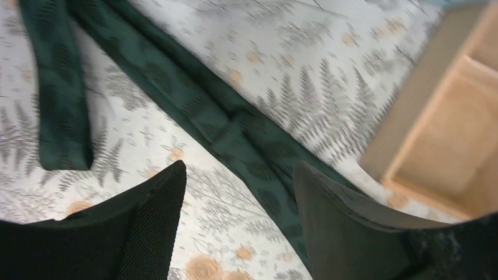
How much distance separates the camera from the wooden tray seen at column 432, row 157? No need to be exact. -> 26 cm.
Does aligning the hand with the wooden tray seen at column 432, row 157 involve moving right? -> Yes.
